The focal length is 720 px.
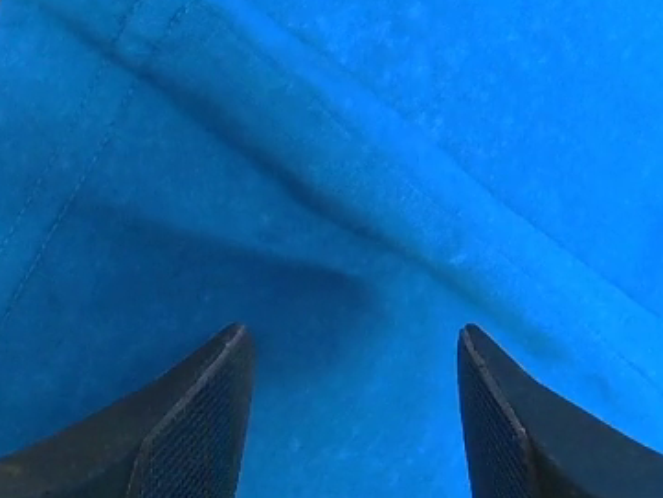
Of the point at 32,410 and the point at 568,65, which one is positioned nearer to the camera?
the point at 32,410

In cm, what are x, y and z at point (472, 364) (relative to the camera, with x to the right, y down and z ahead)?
(2.5, 2.0, 12.4)

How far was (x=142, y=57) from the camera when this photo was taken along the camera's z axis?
0.466 ft

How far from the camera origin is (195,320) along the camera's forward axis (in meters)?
0.16

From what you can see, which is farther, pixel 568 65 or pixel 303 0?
pixel 568 65

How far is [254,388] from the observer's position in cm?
16.3

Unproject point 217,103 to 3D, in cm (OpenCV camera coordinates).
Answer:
(-2.3, -2.9, 14.8)

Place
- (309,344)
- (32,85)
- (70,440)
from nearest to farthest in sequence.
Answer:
(70,440) → (32,85) → (309,344)

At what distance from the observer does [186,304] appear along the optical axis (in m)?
0.15

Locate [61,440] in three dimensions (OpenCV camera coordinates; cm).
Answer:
(-3.3, 2.4, 9.1)

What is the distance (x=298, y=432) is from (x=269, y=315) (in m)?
0.03

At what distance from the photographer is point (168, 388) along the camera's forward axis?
0.360ft

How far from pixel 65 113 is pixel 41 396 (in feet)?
0.19

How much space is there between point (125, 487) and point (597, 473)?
0.05 m

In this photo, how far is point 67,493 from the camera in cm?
6.8

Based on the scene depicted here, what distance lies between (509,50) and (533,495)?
0.397 ft

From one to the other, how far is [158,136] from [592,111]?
106mm

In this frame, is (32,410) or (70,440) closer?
(70,440)

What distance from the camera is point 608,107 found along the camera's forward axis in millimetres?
180

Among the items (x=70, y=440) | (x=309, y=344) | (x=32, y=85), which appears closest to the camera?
(x=70, y=440)

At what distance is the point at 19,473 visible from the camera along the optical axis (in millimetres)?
78

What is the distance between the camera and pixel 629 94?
18.1 centimetres

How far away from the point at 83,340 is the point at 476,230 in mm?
92
